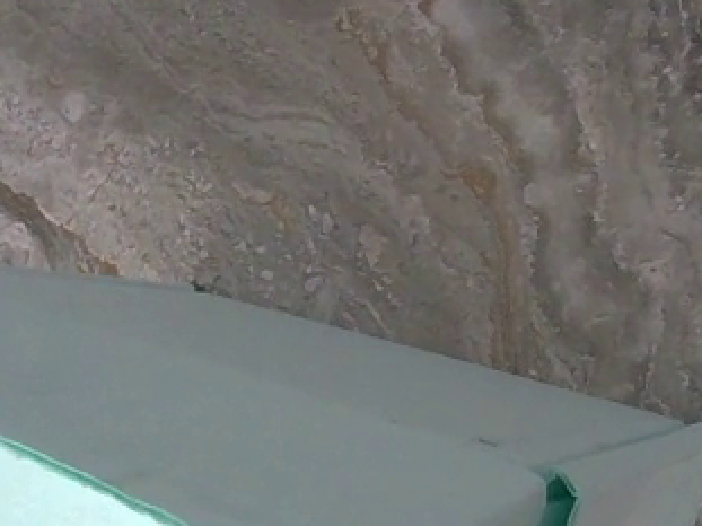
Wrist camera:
- measured distance the surface at x=497, y=287 to the surface at x=560, y=111: 45 millimetres.
- measured distance the surface at x=353, y=486 to the surface at x=276, y=396: 31 millimetres.
- measured distance the surface at x=694, y=93 to the surface at x=190, y=396: 138 millimetres.
- closer: the surface at x=694, y=93 or the surface at x=353, y=486: The surface at x=353, y=486.
